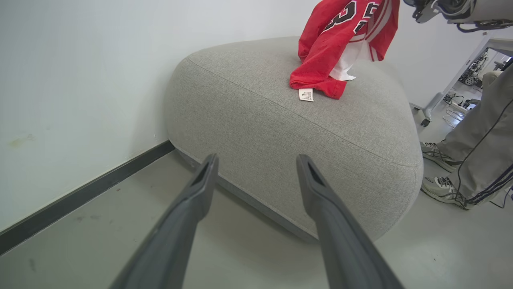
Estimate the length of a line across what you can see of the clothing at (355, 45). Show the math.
Physical size ≈ 16.3 cm
Opposite edges: (302, 33), (384, 53)
Size in the image = √((384 - 302)² + (53 - 33)²) = 84 px
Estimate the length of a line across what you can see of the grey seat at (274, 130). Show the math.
Physical size ≈ 51.8 cm
Opposite edges: (165, 100), (422, 172)
Size in the image = √((422 - 165)² + (172 - 100)²) = 267 px
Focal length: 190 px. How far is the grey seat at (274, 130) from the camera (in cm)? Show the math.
Depth = focal length × physical size / size in the image = 190 × 51.8 / 267 = 36.9 cm
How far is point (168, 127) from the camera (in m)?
0.471
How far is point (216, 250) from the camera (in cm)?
42.8
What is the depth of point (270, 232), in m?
0.492
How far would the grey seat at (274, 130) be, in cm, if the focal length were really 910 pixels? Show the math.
Depth = focal length × physical size / size in the image = 910 × 51.8 / 267 = 176.5 cm
